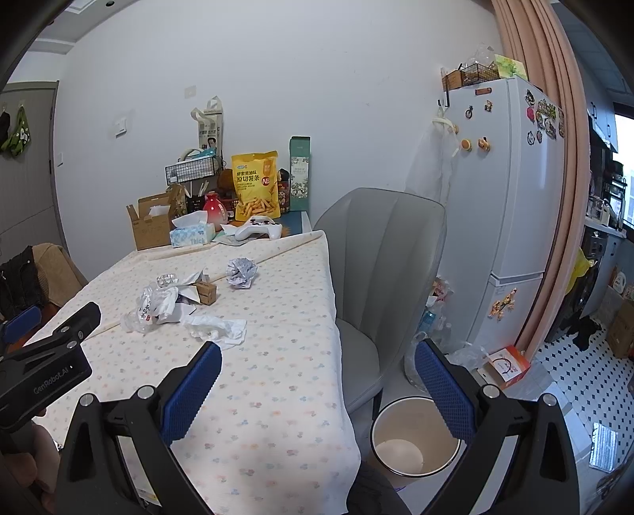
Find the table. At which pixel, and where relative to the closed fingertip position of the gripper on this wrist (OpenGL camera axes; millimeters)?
(277, 396), offset (-48, -112, -132)

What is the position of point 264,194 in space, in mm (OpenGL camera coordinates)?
(-212, 314, -934)

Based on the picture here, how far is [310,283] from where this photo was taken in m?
0.51

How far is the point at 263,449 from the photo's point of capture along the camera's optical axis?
0.20 meters

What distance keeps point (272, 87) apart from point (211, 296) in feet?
3.45

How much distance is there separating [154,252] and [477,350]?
4.319ft

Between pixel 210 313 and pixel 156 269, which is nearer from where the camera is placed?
pixel 210 313

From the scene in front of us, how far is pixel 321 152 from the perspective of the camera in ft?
3.54

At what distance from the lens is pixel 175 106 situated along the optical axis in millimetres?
886

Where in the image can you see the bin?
[416, 436]

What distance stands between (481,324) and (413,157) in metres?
0.90

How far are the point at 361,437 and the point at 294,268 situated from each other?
2.507 feet

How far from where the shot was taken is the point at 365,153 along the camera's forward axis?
109.2cm

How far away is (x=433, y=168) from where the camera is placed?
109.9cm

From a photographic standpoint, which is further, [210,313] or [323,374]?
[210,313]

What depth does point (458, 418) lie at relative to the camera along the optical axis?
0.06 m

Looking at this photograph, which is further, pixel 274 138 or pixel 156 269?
pixel 274 138

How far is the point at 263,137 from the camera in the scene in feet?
3.36

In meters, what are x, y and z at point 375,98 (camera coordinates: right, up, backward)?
(0.289, 0.863, -0.961)
